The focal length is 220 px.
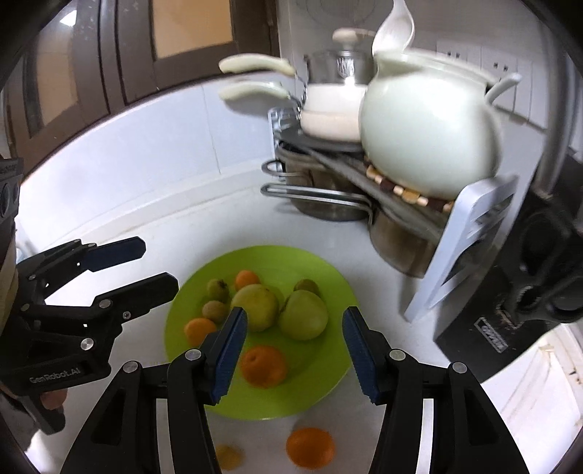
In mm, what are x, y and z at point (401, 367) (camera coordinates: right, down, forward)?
(38, 42, 66)

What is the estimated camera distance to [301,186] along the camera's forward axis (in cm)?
32.3

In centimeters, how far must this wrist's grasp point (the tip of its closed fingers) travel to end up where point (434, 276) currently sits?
11.9

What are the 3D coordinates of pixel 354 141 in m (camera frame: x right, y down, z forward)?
(0.081, -0.149, 0.273)

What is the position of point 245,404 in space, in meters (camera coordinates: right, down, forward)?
(-0.045, 0.138, 0.164)

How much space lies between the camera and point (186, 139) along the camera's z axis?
36.9cm

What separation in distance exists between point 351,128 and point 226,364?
295 millimetres

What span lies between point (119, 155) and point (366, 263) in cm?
49.7

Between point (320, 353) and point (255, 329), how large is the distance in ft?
0.228

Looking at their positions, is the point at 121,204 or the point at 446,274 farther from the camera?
the point at 121,204

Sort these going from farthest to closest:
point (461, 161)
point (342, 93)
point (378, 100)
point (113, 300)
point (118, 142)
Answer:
point (118, 142)
point (342, 93)
point (378, 100)
point (461, 161)
point (113, 300)

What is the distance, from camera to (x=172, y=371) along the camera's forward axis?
6.2 cm

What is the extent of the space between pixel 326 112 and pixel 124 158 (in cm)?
39.1

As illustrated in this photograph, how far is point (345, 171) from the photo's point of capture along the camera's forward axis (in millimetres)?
238

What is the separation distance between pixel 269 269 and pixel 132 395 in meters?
0.246

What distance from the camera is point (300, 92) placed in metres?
0.338

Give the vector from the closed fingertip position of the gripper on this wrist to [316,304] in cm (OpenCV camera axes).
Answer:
(1.9, 1.4, 7.5)

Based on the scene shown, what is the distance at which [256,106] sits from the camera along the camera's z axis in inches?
14.98

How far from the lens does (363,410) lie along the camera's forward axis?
165 mm

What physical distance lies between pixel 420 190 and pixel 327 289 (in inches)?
5.83

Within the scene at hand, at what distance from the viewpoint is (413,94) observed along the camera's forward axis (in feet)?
0.399

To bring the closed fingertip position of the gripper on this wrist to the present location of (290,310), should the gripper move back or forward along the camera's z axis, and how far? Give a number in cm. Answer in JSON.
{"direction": "forward", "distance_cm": 7.3}

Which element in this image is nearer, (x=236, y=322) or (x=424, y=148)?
(x=236, y=322)

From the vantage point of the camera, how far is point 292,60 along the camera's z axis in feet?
1.111

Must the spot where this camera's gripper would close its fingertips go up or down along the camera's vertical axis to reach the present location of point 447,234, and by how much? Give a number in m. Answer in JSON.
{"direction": "up", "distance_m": 0.048}

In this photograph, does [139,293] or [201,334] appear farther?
[201,334]

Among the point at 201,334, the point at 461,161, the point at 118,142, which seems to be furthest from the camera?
the point at 118,142
